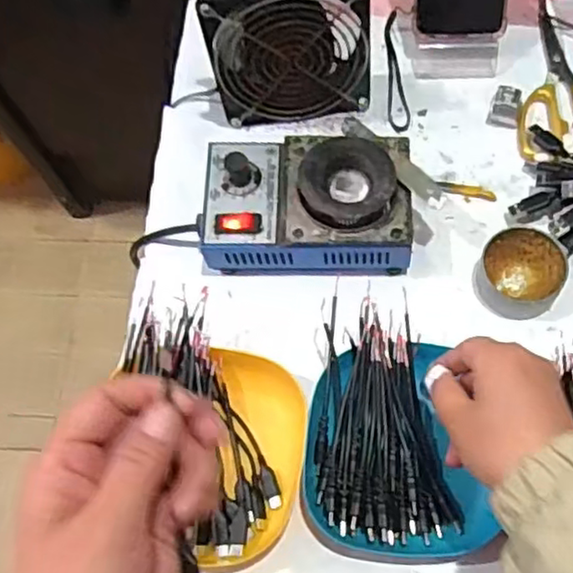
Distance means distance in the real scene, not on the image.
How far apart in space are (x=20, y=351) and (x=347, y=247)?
0.79 meters

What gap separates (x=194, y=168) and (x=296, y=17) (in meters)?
0.14

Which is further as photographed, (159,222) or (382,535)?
(159,222)

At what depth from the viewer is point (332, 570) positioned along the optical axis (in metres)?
0.41

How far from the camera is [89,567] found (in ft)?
0.85

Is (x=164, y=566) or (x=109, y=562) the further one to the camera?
(x=164, y=566)

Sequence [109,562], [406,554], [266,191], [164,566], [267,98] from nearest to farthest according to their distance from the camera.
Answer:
[109,562] < [164,566] < [406,554] < [266,191] < [267,98]

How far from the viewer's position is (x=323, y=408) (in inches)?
17.12

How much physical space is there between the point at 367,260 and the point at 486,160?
0.14 metres

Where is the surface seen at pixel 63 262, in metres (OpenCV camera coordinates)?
(-0.343, -0.029, 1.151)

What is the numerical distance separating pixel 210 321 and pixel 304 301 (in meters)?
0.07

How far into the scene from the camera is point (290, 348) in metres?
0.49

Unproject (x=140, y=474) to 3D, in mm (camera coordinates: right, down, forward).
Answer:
(-59, 79, 280)

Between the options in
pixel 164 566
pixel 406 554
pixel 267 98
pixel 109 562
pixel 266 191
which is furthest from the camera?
pixel 267 98

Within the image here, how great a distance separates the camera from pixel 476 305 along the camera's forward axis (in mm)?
486

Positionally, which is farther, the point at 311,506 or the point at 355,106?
the point at 355,106

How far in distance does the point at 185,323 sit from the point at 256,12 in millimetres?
223

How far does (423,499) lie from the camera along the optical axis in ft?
1.35

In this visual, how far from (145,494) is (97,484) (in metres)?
0.02

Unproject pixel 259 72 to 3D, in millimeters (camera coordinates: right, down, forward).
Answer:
(-15, -158, 538)

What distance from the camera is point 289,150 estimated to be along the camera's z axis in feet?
1.70

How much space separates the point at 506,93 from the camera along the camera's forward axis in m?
0.55

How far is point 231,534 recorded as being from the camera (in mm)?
415
